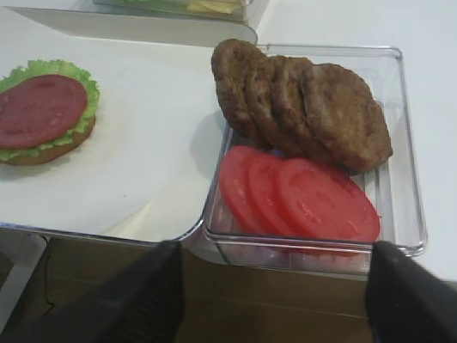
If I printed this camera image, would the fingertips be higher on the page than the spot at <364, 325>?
Yes.
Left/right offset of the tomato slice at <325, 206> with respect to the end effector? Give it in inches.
1.3 inches right.
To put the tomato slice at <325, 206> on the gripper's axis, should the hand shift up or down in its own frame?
Down.
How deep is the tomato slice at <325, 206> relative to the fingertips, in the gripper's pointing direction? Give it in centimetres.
15.0 centimetres.
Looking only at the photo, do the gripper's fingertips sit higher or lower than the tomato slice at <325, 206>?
Lower.
